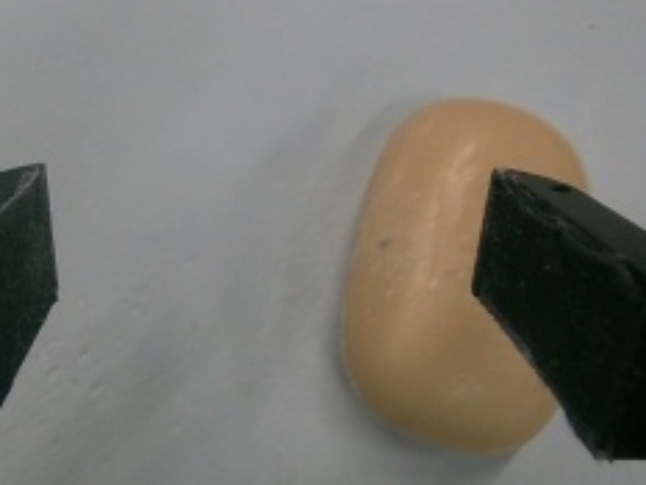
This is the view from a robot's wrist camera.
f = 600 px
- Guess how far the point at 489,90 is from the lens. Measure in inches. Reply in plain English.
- The point at 489,90 appears at a camera distance of 7.8in.
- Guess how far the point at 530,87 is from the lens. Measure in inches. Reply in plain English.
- The point at 530,87 appears at a camera distance of 7.9in.
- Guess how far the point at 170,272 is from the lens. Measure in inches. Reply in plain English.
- The point at 170,272 appears at a camera distance of 6.3in.
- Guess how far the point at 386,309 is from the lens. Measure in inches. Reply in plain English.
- The point at 386,309 appears at a camera distance of 6.0in.
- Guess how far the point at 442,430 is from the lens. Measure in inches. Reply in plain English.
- The point at 442,430 appears at a camera distance of 5.9in.
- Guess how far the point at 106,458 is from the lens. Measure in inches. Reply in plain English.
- The point at 106,458 appears at a camera distance of 5.6in.
